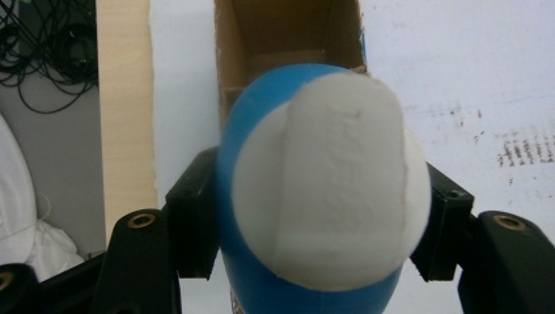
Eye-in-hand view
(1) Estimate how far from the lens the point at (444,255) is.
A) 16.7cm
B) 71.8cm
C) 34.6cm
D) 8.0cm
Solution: D) 8.0cm
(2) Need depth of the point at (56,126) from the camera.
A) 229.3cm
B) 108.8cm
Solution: B) 108.8cm
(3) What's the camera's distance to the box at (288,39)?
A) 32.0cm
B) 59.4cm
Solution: A) 32.0cm
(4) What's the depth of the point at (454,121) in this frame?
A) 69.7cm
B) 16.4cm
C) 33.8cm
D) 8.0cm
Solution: C) 33.8cm
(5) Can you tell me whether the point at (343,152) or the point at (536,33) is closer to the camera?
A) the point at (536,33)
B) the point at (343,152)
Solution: B) the point at (343,152)
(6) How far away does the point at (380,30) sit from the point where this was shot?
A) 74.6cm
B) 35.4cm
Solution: B) 35.4cm
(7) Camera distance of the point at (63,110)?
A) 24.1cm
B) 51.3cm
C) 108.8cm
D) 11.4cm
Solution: C) 108.8cm
